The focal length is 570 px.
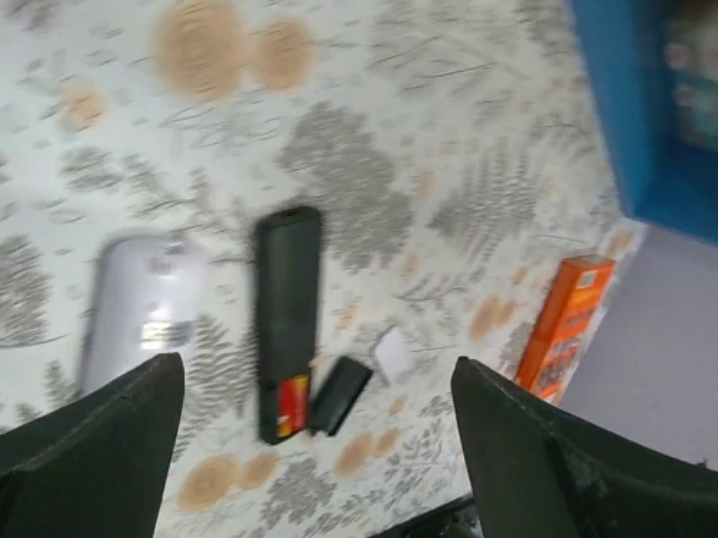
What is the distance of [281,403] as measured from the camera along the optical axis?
0.325 meters

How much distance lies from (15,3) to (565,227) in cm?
50.1

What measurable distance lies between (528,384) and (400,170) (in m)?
0.376

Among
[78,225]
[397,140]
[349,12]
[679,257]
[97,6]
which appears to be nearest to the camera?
[97,6]

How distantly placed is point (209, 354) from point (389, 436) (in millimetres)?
237

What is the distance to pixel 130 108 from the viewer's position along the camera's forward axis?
0.207 meters

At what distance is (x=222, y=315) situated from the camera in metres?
0.280

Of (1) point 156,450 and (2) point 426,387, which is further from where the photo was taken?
(2) point 426,387

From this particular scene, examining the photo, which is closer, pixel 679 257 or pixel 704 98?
pixel 704 98

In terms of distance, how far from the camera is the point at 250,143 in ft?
0.828

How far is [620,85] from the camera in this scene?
19.32 inches

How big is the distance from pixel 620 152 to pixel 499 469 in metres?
0.523

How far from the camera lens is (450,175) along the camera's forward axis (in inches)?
14.96

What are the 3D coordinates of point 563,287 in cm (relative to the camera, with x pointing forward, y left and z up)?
(59.6, -21.0, -2.0)

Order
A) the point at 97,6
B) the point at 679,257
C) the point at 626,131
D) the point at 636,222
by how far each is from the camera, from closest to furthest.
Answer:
the point at 97,6 → the point at 626,131 → the point at 636,222 → the point at 679,257

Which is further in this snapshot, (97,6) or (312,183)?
(312,183)

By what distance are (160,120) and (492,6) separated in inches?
8.63

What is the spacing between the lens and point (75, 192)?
20.3 cm

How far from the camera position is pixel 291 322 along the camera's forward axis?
0.988 feet

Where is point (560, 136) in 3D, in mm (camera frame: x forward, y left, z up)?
(476, -163, 107)

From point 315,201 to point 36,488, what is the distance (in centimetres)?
23.7

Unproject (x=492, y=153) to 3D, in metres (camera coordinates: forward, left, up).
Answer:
(0.408, -0.093, 0.080)

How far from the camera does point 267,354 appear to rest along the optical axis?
30.2cm
